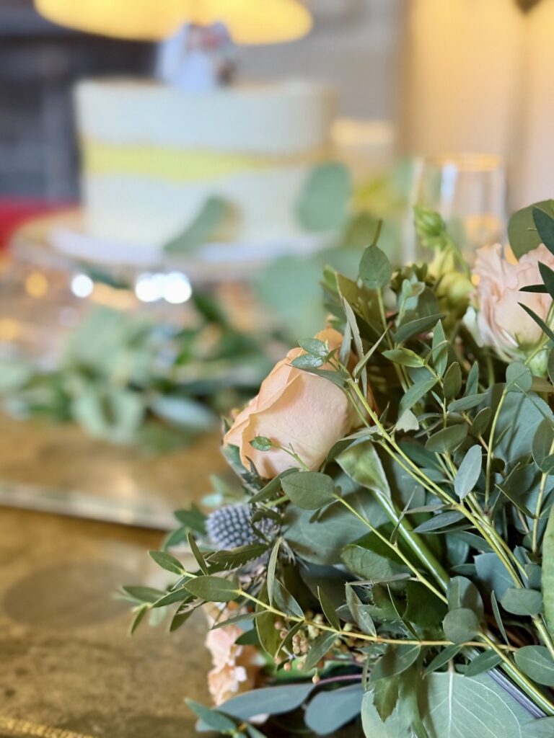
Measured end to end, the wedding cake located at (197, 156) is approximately 0.18 meters.
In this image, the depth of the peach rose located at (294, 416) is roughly 0.36 meters.
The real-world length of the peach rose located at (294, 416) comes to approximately 0.05 meters.
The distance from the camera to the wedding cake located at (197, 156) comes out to 0.82 meters.
